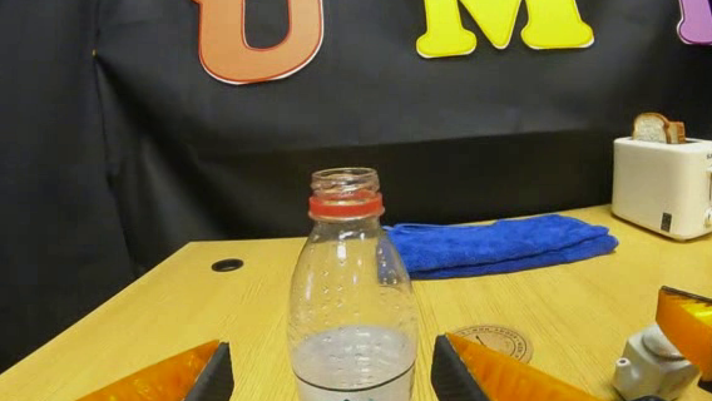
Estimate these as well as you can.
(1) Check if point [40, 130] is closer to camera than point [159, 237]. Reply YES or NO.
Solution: YES
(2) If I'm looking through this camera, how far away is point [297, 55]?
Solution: around 25.9in
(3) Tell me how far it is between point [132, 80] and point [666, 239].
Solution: around 39.9in
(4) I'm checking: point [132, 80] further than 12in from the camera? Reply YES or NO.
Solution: YES
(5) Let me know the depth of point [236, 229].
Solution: around 30.1in
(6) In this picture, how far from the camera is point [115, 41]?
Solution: around 26.2in
